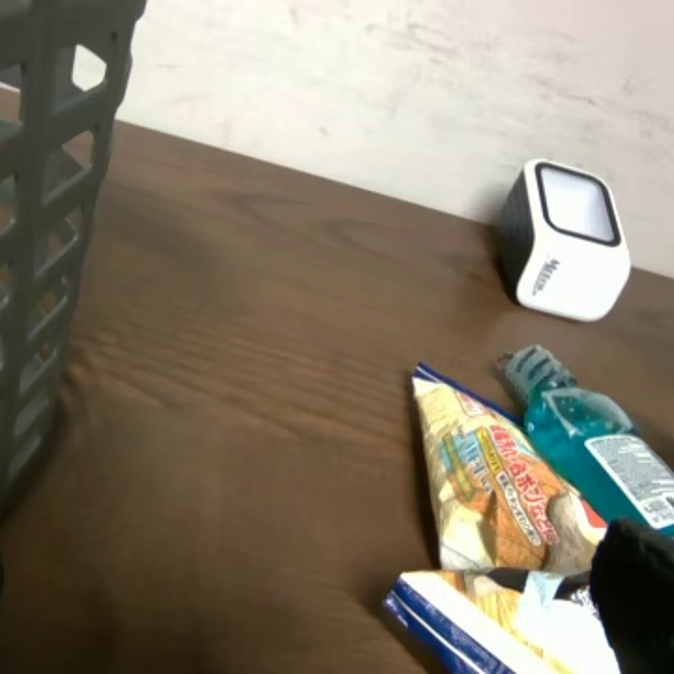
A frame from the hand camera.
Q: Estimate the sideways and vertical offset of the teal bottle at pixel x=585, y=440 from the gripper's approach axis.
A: Right: 16.0 centimeters, down: 12.4 centimeters.
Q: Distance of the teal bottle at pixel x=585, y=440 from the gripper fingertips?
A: 28.6 centimeters.
